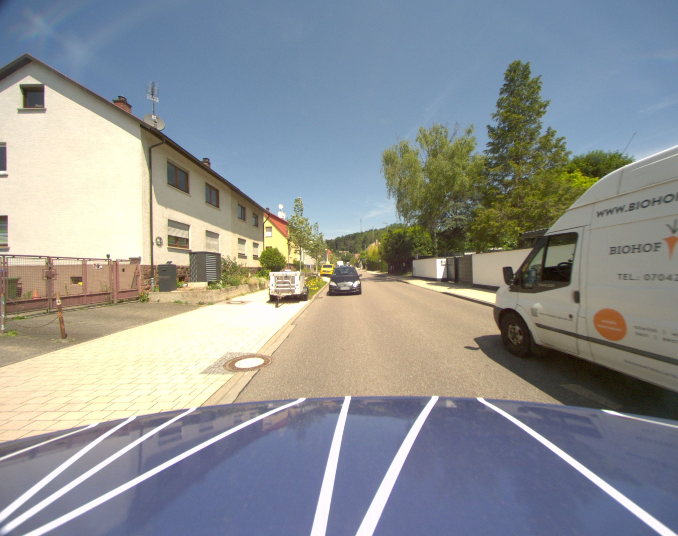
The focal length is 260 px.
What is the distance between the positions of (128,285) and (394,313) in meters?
10.6

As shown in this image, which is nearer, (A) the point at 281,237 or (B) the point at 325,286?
(B) the point at 325,286

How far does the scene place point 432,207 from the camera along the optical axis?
23342 mm

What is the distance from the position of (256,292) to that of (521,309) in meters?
14.2

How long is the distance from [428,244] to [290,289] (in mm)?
23830

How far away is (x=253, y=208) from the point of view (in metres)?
23.8

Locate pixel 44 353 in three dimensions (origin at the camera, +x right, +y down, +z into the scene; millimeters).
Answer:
(-5727, 1672, 5275)

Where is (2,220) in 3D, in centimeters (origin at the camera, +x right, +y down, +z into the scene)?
(-1367, -193, 1107)

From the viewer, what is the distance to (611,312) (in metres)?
2.50

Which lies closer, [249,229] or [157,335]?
[157,335]

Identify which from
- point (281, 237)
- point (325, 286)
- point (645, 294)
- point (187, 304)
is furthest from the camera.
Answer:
point (281, 237)

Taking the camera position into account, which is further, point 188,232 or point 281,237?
point 281,237

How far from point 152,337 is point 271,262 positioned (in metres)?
17.9

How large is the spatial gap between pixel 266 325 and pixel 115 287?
648cm

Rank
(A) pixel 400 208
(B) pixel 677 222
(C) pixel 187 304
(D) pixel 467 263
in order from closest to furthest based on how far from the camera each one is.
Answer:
(B) pixel 677 222, (C) pixel 187 304, (D) pixel 467 263, (A) pixel 400 208

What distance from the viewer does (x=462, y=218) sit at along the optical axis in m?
28.7

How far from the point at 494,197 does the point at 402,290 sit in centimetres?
711

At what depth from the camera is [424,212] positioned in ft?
83.9

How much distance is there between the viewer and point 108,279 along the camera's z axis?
948cm

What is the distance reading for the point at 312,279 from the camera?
19580mm

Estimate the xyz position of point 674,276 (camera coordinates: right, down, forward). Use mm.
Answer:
(2790, 73, 2028)

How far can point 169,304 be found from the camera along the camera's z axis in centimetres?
1082

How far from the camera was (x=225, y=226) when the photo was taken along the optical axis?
18.2 m
